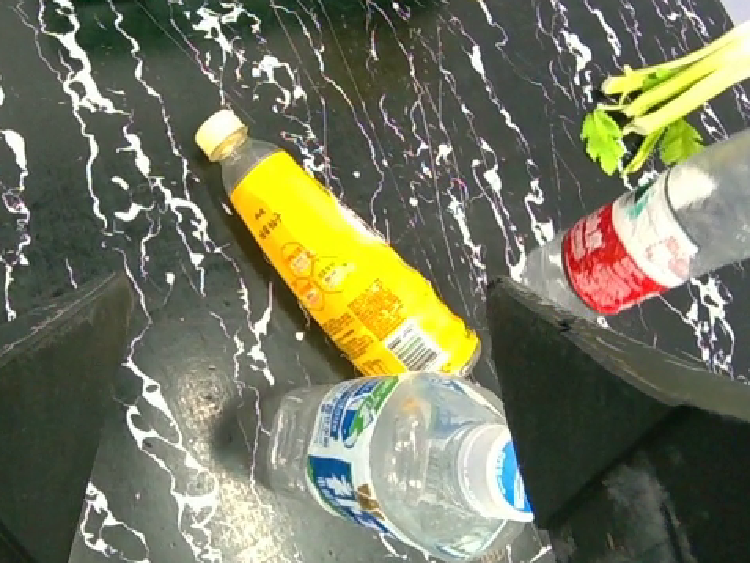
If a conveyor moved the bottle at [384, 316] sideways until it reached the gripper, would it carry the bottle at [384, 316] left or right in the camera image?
left
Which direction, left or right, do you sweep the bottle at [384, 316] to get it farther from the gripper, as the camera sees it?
right
